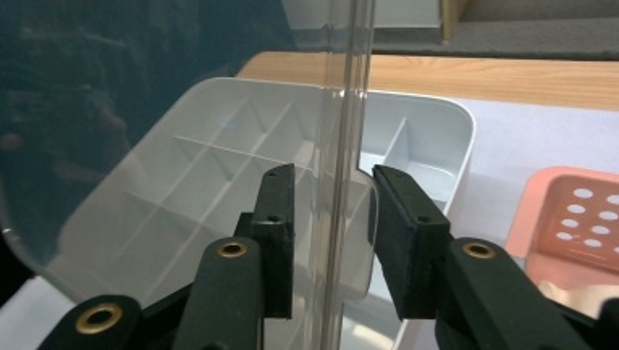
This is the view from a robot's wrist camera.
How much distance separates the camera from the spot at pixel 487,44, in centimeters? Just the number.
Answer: 131.1
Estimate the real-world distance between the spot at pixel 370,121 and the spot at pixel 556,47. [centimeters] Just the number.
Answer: 123.2
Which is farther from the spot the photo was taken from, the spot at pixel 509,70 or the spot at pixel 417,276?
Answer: spot at pixel 509,70
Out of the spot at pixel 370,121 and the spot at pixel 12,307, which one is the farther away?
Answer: spot at pixel 12,307
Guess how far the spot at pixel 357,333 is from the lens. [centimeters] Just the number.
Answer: 25.2
